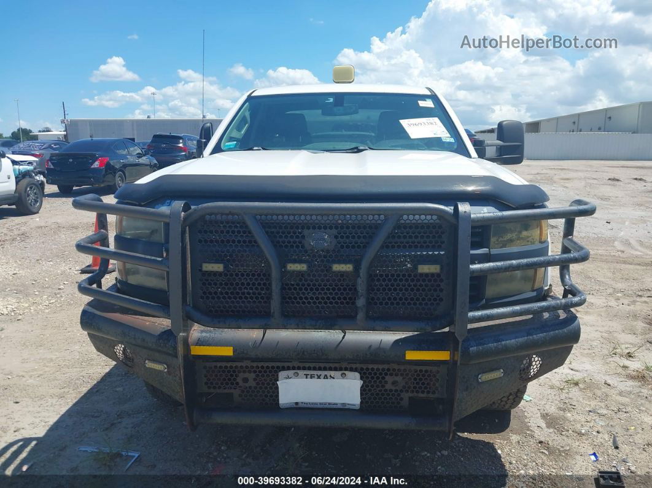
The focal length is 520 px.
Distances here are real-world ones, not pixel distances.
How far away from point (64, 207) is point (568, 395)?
12360mm

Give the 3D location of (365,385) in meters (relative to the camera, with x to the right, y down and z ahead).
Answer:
(0.19, 0.66, 2.43)

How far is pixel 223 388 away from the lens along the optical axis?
8.09ft

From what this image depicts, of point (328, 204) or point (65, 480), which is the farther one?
point (65, 480)

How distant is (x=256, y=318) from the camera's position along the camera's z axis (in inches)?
93.7

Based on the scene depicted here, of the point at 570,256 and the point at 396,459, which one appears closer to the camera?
the point at 570,256

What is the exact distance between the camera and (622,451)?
3.04 m

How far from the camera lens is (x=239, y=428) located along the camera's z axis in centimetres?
329

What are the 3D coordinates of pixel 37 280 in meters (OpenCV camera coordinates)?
(-3.60, 0.45, 6.47)

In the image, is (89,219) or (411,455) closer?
(411,455)

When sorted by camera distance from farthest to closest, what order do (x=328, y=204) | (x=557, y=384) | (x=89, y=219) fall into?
1. (x=89, y=219)
2. (x=557, y=384)
3. (x=328, y=204)

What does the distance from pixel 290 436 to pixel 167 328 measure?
4.02ft

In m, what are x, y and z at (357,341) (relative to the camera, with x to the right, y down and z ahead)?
(0.14, 0.43, 2.28)

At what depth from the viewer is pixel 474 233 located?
244cm

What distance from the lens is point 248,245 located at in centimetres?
240

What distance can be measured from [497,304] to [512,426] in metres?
1.27

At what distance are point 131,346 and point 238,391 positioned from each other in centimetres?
57

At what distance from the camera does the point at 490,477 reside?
2816 mm

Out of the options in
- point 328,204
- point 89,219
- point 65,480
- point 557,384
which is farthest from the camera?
point 89,219

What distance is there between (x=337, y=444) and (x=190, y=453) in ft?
2.82

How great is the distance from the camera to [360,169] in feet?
9.12

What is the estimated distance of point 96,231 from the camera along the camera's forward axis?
295cm

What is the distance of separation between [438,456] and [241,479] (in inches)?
44.0
